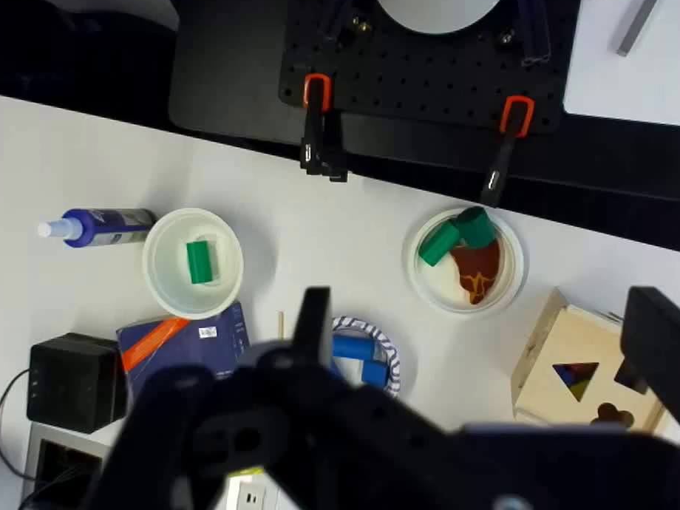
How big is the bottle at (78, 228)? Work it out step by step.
Real size ~ 15.3 cm
Endpoints: (38, 228), (149, 228)
Size in the image = 149 - 38 = 111 px
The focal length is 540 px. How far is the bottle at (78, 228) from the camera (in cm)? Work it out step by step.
Depth = focal length * real size / size in the image = 540 * 15.3 / 111 = 74.4 cm
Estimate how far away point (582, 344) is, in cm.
62.7
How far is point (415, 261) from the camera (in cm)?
73.9
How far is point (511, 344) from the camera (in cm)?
73.3
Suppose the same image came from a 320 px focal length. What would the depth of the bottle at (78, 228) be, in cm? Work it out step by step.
Depth = focal length * real size / size in the image = 320 * 15.3 / 111 = 44.1 cm
